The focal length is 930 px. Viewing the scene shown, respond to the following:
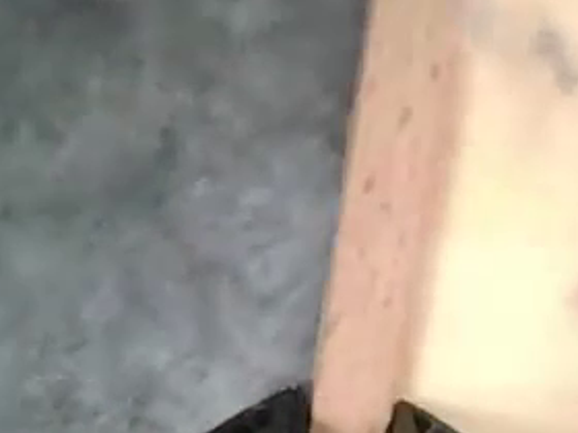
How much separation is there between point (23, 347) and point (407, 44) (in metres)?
0.061

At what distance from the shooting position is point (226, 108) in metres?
0.114

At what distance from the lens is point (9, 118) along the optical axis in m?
0.114

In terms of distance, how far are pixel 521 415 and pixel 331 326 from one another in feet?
0.115

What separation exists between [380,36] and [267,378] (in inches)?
1.83

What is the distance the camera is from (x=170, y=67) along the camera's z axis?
0.369 feet

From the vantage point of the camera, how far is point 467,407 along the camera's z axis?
0.135 m

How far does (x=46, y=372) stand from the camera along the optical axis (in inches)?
4.80

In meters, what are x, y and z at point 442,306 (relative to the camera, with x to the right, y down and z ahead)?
(0.022, 0.013, 0.131)

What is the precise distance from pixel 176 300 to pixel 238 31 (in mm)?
34

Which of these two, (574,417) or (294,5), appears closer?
(294,5)

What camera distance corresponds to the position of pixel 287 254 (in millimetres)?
120

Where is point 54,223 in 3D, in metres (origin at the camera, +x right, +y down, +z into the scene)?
(-0.028, 0.001, 0.117)

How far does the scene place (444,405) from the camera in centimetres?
13.4

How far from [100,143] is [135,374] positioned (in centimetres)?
3.0

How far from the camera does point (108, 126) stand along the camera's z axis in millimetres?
114

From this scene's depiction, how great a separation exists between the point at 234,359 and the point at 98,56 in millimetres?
41

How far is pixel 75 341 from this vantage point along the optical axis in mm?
121

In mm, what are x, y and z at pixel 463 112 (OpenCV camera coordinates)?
(23, -14, 124)
